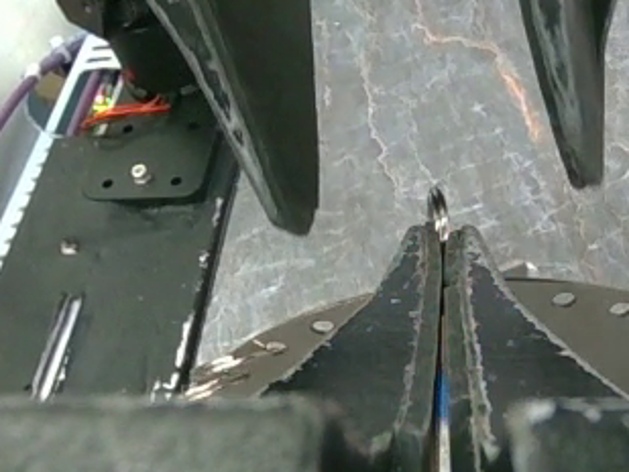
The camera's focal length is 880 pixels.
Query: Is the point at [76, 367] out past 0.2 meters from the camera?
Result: yes
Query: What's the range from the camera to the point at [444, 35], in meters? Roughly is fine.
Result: about 0.52 meters
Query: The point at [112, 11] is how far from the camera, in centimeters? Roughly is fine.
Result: about 46 centimeters
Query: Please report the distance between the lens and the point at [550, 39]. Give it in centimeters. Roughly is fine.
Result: about 14 centimeters
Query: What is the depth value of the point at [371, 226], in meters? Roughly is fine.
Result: about 0.46 meters
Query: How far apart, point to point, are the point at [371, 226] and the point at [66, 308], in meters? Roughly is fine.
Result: about 0.16 meters
